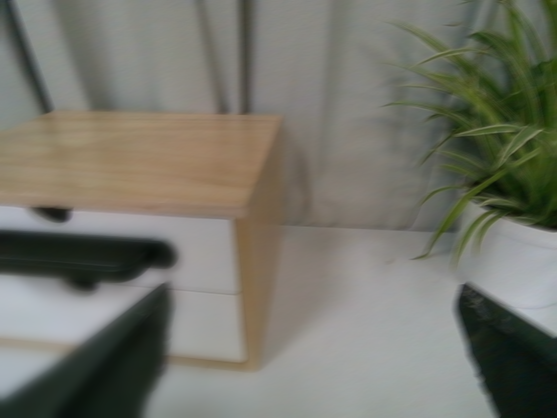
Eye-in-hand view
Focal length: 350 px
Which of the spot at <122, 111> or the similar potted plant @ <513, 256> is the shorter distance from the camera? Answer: The similar potted plant @ <513, 256>.
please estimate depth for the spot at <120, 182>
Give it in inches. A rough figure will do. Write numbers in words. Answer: Twelve inches.
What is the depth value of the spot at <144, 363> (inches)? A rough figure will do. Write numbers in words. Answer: Three inches.
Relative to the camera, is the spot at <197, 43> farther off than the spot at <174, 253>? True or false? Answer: True.
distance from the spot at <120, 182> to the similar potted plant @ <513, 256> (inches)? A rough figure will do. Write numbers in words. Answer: Eighteen inches.
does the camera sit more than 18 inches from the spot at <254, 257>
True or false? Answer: False.
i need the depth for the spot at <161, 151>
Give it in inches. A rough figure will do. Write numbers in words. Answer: Fourteen inches.
